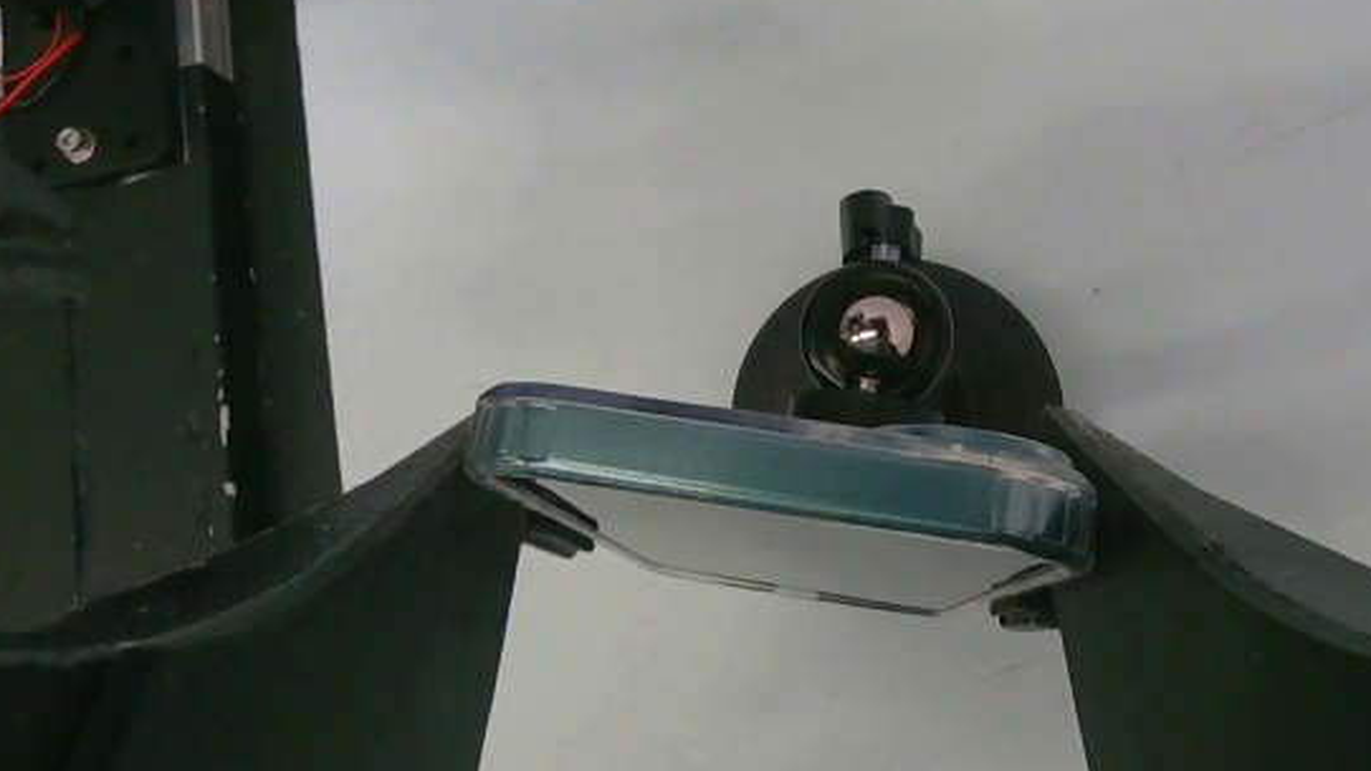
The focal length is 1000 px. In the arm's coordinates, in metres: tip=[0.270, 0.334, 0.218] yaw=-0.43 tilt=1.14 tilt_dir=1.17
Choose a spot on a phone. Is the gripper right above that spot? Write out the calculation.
Phone: at (922, 522)
Spot straight below the gripper: (779, 424)
Gap right in the picture: about 0.020 m
Gap up in the picture: about -0.016 m
Picture right, in the arm's axes = (cos(yaw), sin(yaw)) = (cos(-0.43), sin(-0.43)) = (0.909, -0.417)
Picture up, in the arm's axes = (-sin(yaw), cos(yaw)) = (0.417, 0.909)
Move = gap right * picture right + gap up * picture up = 0.020 * (0.909, -0.417) + (-0.016) * (0.417, 0.909) = (0.012, -0.023) m
New position = tip + move = (0.270, 0.334) + (0.012, -0.023) = (0.282, 0.311) m
Length of the move = sqrt(0.012^2 + (-0.023)^2) = 0.026 m
Lined up (within 0.02 m)? 0.026 >= 0.02, so no
